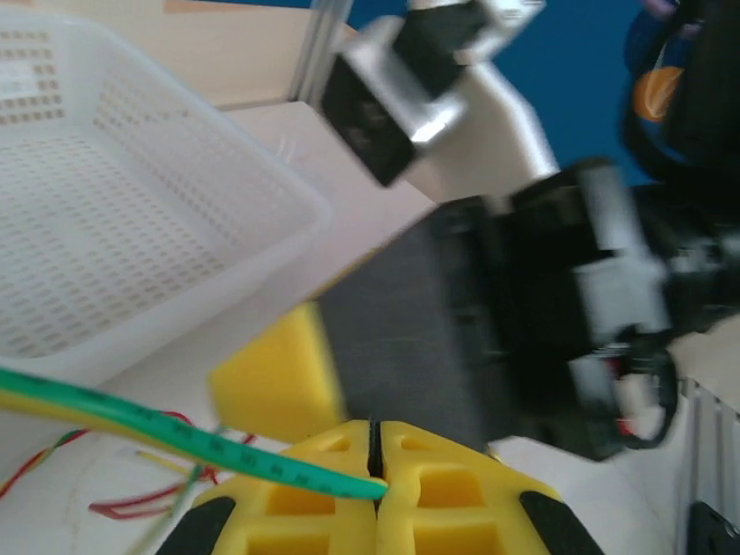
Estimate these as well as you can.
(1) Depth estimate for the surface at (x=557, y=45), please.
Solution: I'd say 55.2 cm.
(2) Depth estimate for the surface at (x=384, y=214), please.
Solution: I'd say 59.8 cm.
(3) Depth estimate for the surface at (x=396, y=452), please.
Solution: I'd say 7.6 cm.
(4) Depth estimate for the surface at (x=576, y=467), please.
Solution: I'd say 42.4 cm.
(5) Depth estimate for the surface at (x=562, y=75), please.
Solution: I'd say 56.1 cm.
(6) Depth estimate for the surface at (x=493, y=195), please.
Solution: I'd say 14.3 cm.
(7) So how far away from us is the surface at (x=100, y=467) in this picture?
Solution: 27.6 cm.
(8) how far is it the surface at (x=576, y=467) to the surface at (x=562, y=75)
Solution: Just about 45.3 cm.
